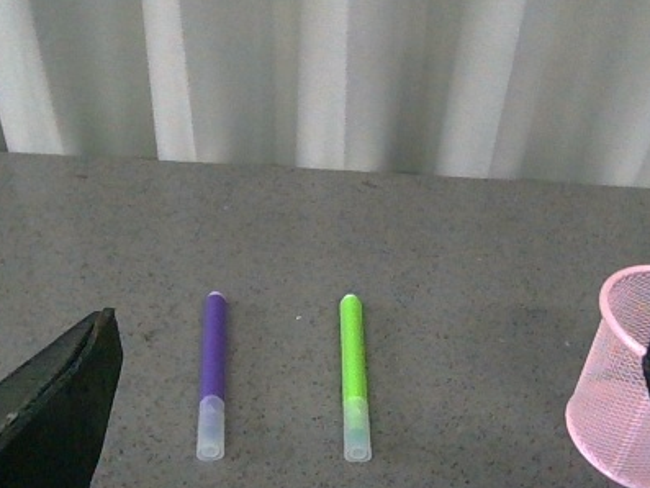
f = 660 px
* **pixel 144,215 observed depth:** 583 millimeters
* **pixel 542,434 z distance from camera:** 407 millimeters
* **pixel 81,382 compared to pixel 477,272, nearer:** pixel 81,382
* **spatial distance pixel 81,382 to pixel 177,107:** 569 millimeters
